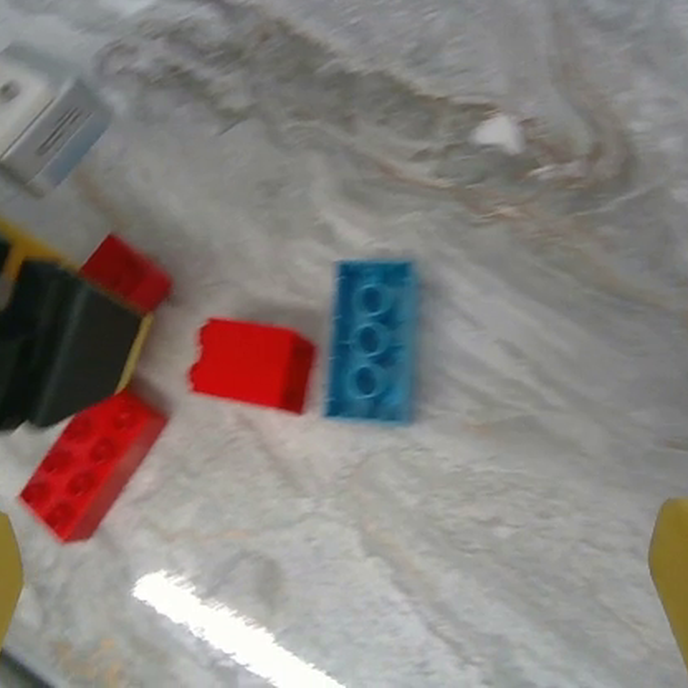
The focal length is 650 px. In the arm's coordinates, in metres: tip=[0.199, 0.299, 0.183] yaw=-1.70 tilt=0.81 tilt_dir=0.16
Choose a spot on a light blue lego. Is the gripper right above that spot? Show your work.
Light blue lego: at (374, 338)
Going straight down, the gripper lands at: (461, 517)
Gap right in the picture ≈ -0.026 m
Gap up in the picture ≈ 0.067 m
Picture right, in the arm's axes = (cos(yaw), sin(yaw)) = (cos(-1.70), sin(-1.70)) = (-0.129, -0.992)
Picture up, in the arm's axes = (-sin(yaw), cos(yaw)) = (0.992, -0.129)
Move = gap right * picture right + gap up * picture up = -0.026 * (-0.129, -0.992) + 0.067 * (0.992, -0.129) = (0.070, 0.017) m
New position = tip + move = (0.199, 0.299) + (0.070, 0.017) = (0.269, 0.316) m
Distance to move = sqrt(0.070^2 + 0.017^2) = 0.072 m
Lined up (within 0.02 m)? 0.072 >= 0.02, so no
